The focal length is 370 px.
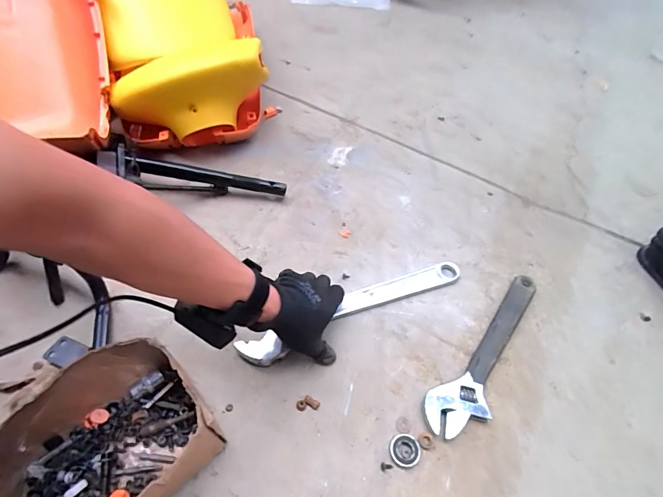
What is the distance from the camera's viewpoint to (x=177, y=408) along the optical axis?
0.45m

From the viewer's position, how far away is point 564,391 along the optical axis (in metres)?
0.49

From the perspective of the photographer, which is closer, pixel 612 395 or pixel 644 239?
pixel 612 395

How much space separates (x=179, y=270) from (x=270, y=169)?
0.46 metres

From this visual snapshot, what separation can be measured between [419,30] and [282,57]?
0.45 meters

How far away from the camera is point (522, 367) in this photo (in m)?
0.51

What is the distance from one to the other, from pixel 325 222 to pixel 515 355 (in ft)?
1.19

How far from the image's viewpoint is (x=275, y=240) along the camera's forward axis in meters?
0.63

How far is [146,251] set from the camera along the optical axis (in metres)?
0.29

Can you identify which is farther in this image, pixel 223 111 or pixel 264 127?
pixel 264 127

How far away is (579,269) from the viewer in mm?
624

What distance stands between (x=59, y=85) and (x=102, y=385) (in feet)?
2.03

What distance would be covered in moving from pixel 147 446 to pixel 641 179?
1.01 metres

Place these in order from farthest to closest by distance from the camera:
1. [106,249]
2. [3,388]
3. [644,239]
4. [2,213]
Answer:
[644,239] > [3,388] > [106,249] > [2,213]

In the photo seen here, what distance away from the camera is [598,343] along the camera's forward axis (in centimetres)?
53.8

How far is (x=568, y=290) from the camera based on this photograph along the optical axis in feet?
1.97

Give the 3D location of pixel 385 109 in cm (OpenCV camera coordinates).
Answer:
(12.9, -33.6, 89.4)

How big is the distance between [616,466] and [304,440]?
371 millimetres

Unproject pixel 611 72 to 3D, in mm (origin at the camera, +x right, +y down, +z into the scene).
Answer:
(813, -511, 1075)

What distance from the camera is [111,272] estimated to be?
0.30 m

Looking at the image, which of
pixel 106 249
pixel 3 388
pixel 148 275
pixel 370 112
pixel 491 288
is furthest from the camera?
pixel 370 112

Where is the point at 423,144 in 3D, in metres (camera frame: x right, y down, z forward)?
(0.205, -0.231, 0.820)
